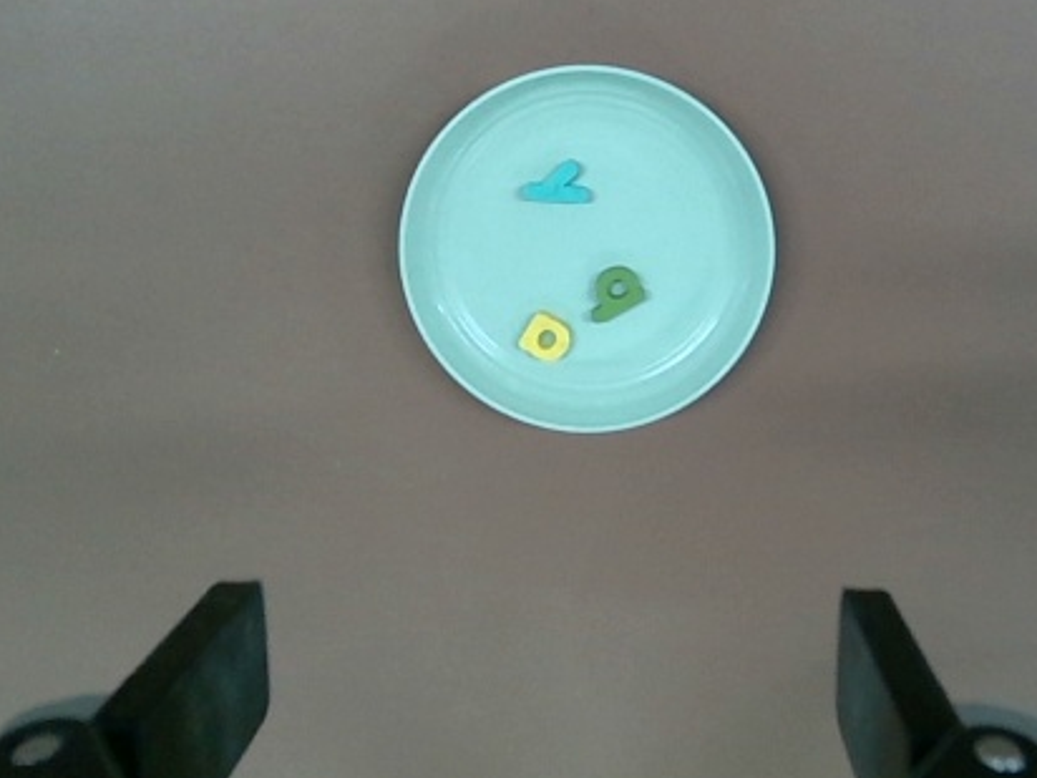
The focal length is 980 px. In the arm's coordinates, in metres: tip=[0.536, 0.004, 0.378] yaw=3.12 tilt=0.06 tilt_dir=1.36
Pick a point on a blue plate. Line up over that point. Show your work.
Blue plate: at (587, 232)
Going straight down, the gripper lands at: (607, 241)
Error right in the picture ≈ -0.011 m
Error up in the picture ≈ 0.006 m
Picture right, in the arm's axes = (cos(yaw), sin(yaw)) = (cos(3.12), sin(3.12)) = (-1.000, 0.022)
Picture up, in the arm's axes = (-sin(yaw), cos(yaw)) = (-0.022, -1.000)
Move = error right × picture right + error up × picture up = -0.011 × (-1.000, 0.022) + 0.006 × (-0.022, -1.000) = (0.011, -0.006) m
Target = tip + move = (0.536, 0.004) + (0.011, -0.006) = (0.547, -0.002) m
Length of the move = √(0.011² + (-0.006)²) = 0.013 m
Lined up already (within 0.02 m)? 0.013 < 0.02, so yes
